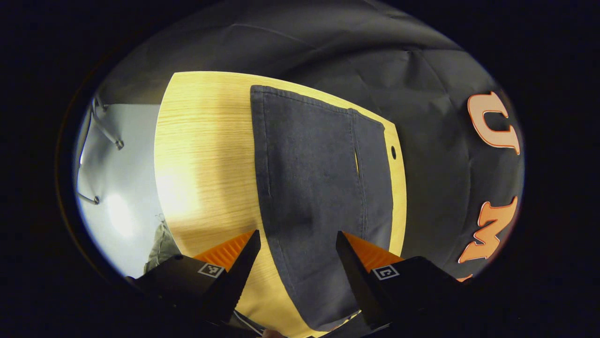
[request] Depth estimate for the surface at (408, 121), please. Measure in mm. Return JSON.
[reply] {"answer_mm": 579}
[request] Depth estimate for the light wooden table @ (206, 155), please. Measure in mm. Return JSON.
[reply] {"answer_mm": 143}
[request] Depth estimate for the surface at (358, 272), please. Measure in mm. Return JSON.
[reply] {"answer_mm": 73}
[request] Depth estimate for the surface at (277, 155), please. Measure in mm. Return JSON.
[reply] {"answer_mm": 202}
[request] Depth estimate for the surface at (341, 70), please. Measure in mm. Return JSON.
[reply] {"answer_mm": 644}
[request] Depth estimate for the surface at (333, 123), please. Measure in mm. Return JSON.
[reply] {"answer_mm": 290}
